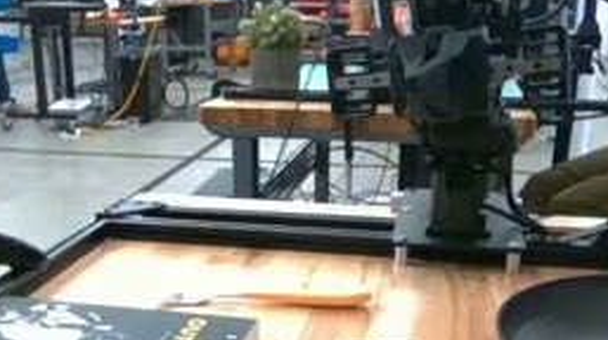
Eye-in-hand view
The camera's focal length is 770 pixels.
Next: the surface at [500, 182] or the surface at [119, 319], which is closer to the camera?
The surface at [119, 319].
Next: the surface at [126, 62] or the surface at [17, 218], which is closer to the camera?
The surface at [17, 218].
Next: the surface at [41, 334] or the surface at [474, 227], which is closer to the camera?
The surface at [41, 334].
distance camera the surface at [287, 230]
~81.5 cm.
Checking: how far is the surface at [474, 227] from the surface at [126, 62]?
~544.5 cm.
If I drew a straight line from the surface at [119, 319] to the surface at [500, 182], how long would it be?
~43.4 cm.
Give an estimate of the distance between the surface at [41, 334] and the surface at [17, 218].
~347.7 cm.
